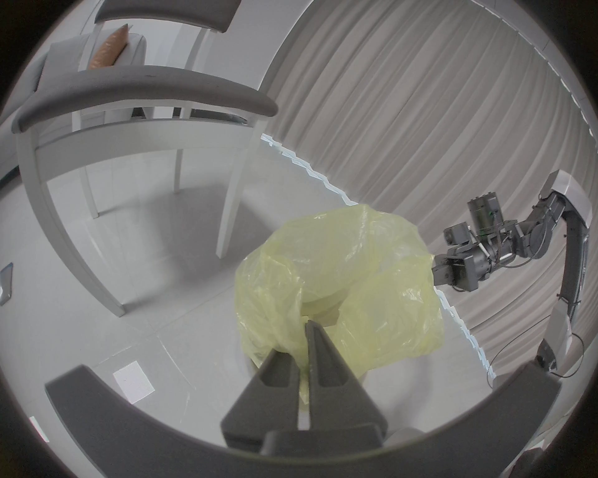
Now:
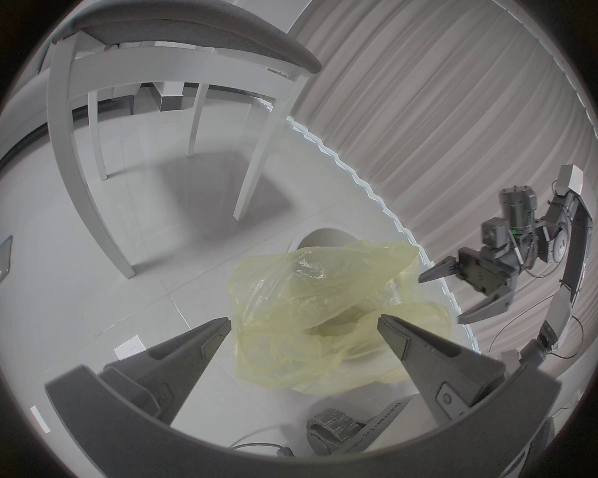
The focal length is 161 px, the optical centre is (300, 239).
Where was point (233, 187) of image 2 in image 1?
[217, 223]
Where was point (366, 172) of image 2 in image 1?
[356, 193]
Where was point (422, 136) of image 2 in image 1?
[408, 152]
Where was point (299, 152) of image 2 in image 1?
[286, 179]
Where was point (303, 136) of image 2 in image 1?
[292, 161]
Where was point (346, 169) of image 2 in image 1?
[336, 191]
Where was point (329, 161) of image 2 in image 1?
[318, 185]
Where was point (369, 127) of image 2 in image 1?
[356, 148]
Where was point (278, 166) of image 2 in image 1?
[265, 196]
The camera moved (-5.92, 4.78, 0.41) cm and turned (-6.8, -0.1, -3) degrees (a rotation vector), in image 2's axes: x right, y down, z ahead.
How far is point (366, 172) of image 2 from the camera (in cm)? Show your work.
Same point in image 1: (356, 193)
Lens distortion: too large to triangulate
Depth ≈ 128.1 cm
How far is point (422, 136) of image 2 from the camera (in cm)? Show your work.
Same point in image 1: (408, 152)
Lens distortion: too large to triangulate
Depth ≈ 90.8 cm
